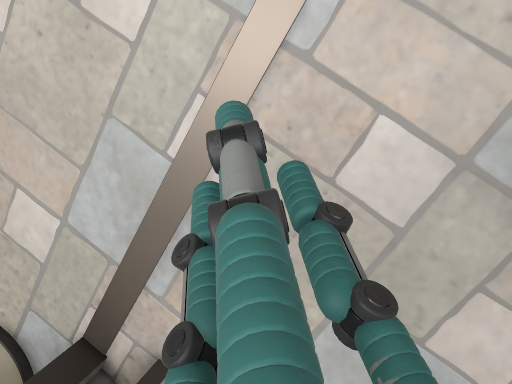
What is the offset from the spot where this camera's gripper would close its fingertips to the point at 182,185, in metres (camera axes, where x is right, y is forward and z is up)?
(-0.107, 0.434, 0.004)

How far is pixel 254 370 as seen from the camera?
0.055m

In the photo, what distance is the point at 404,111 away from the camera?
0.484m

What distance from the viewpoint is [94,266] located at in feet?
2.350

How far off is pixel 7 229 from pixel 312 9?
67.1 centimetres

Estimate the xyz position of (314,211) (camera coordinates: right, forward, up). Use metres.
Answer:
(0.023, 0.159, -0.008)

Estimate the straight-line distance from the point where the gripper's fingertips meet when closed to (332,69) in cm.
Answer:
36.7

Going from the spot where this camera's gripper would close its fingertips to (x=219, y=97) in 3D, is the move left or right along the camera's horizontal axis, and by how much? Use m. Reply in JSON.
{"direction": "left", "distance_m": 0.046}

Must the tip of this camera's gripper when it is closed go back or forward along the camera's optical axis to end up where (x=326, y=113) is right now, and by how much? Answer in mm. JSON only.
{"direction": "forward", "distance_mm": 339}

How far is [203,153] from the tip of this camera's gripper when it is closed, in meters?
0.418

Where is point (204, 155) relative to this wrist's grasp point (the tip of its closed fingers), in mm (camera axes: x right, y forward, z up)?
(-71, 409, 46)

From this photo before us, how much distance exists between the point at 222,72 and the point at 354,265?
0.453m

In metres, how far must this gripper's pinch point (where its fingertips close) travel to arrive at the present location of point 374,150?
0.366

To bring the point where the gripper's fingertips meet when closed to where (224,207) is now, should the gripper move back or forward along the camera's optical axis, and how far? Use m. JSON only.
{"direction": "back", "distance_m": 0.079}

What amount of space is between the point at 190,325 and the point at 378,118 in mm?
427

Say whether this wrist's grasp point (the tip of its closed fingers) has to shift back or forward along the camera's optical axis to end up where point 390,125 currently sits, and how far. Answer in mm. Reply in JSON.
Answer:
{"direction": "forward", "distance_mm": 317}

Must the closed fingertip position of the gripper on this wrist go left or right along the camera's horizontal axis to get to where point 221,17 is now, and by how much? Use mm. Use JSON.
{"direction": "left", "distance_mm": 42}

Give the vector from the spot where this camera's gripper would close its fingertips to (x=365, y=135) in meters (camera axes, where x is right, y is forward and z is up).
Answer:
(0.140, 0.331, 0.064)

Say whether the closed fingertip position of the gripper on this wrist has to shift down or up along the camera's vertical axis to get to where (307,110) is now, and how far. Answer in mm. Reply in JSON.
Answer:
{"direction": "up", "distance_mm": 99}

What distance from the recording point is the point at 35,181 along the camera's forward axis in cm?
71.3
